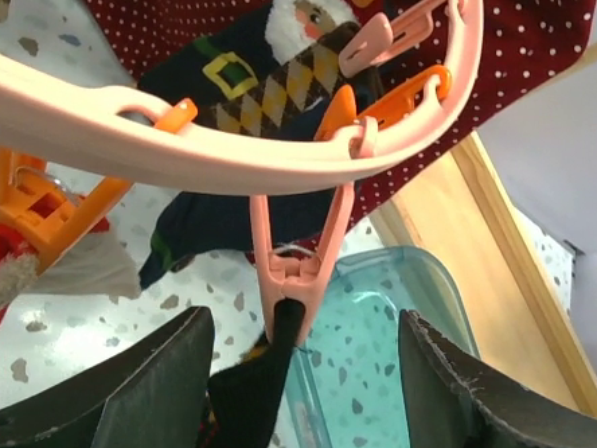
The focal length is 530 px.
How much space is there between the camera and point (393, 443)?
2.011 feet

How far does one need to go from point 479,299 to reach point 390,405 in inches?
9.44

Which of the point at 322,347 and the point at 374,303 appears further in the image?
the point at 374,303

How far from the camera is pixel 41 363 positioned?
17.33 inches

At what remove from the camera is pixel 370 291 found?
0.66 m

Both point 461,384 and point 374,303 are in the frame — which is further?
point 374,303

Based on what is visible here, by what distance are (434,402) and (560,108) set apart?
0.77 metres

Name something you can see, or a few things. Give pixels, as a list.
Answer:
- hanger (57, 106)
- pink clip (297, 268)

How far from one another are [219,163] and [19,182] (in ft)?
0.17

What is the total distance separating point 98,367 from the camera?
4.07 inches

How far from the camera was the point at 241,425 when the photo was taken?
7.55 inches

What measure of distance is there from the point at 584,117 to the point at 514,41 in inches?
21.58

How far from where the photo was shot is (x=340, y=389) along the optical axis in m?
0.59

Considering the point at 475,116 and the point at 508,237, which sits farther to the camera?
the point at 508,237

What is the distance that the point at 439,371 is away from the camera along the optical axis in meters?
0.10

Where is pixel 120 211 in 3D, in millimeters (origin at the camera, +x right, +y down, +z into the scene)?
(-169, -11, 512)

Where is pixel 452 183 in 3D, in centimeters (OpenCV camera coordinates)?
(24.0, -6.3, 80.6)

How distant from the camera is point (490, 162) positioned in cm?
79.6
